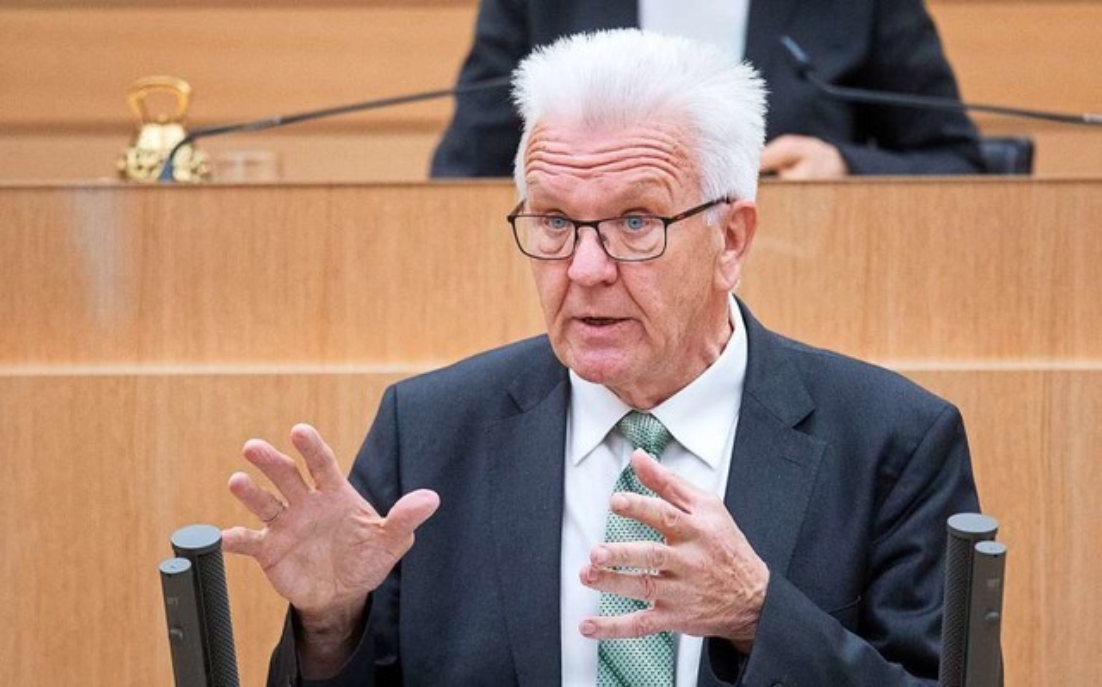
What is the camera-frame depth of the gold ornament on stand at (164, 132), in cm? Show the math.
Opposite edges: (153, 75), (153, 182)
Real span across the line of sight ~ 18.1 cm
Span in pixels = 182 - 75 = 107 px
Focal length ~ 3820 px
Distance = focal length * real span / span in pixels = 3820 * 18.1 / 107 = 646.2 cm
